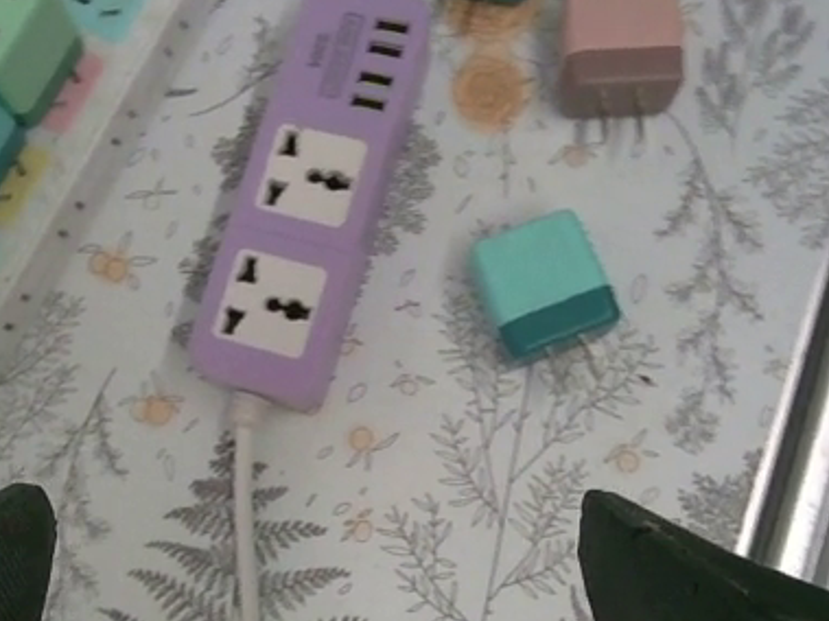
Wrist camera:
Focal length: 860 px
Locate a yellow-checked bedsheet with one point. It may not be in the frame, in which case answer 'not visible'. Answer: not visible
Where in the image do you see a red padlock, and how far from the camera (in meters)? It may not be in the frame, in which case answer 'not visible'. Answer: not visible
Where in the image do you see the table cover, and how far from the camera (in meters)? It may not be in the frame, in which case answer 'not visible'. Answer: (447, 593), 0.311m
